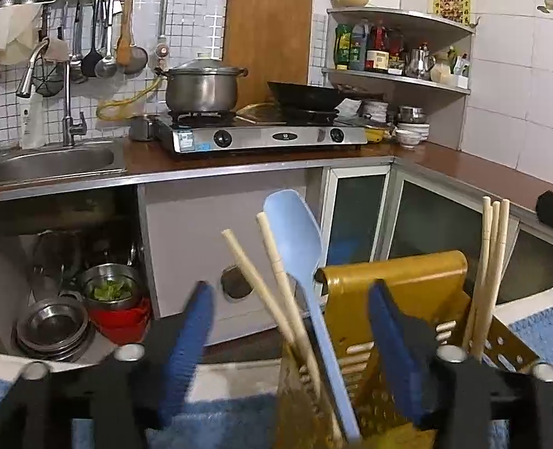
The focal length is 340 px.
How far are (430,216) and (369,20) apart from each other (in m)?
1.01

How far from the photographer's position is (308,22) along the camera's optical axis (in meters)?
1.40

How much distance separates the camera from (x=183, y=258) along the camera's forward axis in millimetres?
1027

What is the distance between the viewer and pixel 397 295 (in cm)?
18.8

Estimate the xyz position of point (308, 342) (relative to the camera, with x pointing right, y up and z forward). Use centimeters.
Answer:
(1.7, -6.3, 17.2)

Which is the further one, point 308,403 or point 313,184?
point 313,184

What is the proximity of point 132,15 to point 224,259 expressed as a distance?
1013 mm

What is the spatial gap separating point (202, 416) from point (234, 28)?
1.43 metres

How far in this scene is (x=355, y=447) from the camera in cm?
11.8

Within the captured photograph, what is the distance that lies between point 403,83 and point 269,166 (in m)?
1.22

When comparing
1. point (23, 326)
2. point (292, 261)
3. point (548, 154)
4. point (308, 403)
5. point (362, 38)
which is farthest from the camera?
point (362, 38)

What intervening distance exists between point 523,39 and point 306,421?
66.31 inches

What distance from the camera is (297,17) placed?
4.486 feet

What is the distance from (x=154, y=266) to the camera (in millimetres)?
980

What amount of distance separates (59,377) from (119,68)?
1.31 meters

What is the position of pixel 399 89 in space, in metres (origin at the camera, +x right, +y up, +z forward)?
(0.706, 0.774, 1.750)

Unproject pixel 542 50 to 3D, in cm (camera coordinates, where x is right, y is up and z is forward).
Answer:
(115.2, 73.8, 97.9)

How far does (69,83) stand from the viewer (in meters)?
0.96

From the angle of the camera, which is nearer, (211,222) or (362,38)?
(211,222)

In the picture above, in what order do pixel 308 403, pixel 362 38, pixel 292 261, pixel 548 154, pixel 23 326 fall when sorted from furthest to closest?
pixel 362 38, pixel 548 154, pixel 23 326, pixel 292 261, pixel 308 403

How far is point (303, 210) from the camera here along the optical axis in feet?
0.67

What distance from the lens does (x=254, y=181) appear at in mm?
1036

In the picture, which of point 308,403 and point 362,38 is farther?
point 362,38
